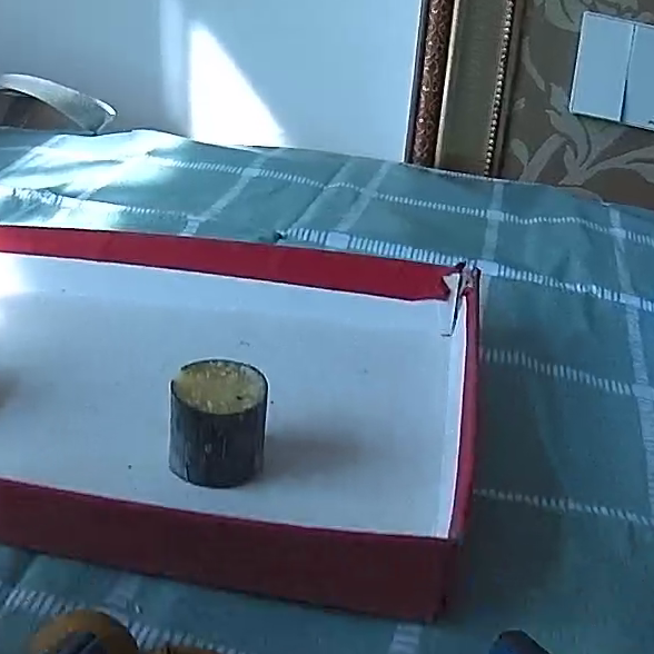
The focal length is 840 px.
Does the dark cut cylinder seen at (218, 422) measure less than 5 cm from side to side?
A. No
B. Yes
B.
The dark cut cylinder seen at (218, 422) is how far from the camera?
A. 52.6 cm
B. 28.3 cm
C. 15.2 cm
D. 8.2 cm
B.
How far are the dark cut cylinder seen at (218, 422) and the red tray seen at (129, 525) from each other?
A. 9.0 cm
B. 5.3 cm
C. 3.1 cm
B.
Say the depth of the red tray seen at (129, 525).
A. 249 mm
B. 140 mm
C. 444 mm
A.
